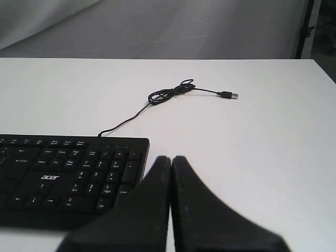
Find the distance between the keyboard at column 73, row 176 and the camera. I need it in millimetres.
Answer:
305 millimetres
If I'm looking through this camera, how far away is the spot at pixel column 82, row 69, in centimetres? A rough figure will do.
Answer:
64 centimetres
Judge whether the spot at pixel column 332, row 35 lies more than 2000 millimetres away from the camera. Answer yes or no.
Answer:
yes
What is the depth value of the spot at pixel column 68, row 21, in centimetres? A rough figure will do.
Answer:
111 centimetres
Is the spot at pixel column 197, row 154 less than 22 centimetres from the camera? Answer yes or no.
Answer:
no
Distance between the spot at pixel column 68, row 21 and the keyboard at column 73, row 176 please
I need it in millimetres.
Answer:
985 millimetres
